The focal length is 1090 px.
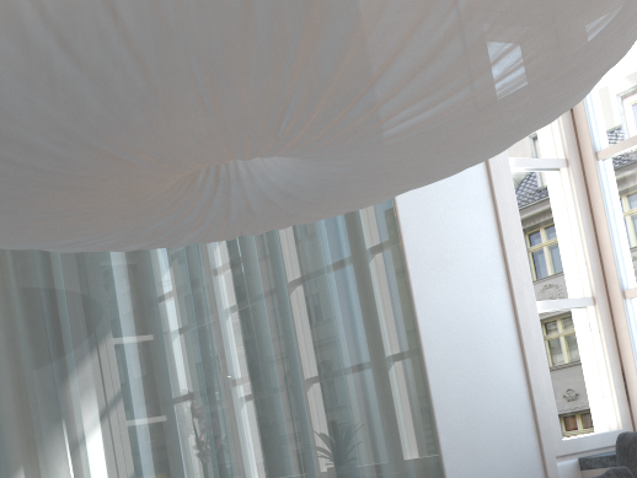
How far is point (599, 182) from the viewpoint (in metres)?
4.24

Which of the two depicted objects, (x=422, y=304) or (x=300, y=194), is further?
(x=422, y=304)

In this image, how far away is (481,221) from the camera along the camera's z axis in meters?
3.93

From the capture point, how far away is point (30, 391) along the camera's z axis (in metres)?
2.80

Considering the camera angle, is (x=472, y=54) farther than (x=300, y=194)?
No

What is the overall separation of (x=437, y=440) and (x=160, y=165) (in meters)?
2.14

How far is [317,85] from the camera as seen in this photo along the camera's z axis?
152 centimetres

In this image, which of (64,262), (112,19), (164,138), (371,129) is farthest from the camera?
(64,262)

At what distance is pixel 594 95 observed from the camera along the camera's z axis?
4109 cm

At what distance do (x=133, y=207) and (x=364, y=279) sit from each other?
172 centimetres

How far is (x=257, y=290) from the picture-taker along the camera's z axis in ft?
10.9

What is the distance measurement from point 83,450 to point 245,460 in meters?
0.51

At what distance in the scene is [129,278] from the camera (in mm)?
3067

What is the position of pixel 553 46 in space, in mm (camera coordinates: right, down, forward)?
(338, -274, 1672)

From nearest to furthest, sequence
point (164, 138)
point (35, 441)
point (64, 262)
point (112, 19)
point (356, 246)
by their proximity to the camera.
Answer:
point (112, 19)
point (164, 138)
point (35, 441)
point (64, 262)
point (356, 246)

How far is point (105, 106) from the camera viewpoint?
1.46m

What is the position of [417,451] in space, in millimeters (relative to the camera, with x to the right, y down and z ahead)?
(322, 686, 3501)

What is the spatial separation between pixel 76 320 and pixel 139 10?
5.72ft

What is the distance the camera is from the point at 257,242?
3354 millimetres

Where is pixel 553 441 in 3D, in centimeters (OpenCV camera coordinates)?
(83, 71, 385)

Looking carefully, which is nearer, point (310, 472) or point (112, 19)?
point (112, 19)

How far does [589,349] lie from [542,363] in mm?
37169

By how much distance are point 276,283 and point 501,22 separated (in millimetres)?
1897
